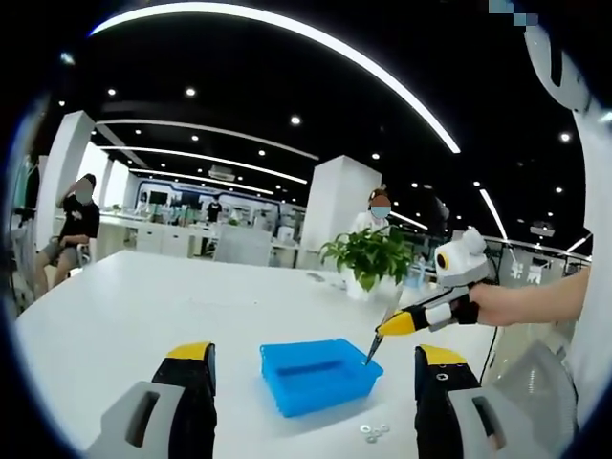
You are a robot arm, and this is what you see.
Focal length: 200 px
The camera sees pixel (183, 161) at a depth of 4.2 m.
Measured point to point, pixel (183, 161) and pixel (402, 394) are 6.0 m apart.
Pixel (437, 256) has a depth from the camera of 0.3 m.
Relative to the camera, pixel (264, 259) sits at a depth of 1.8 m.
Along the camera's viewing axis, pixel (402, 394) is 0.3 m out.
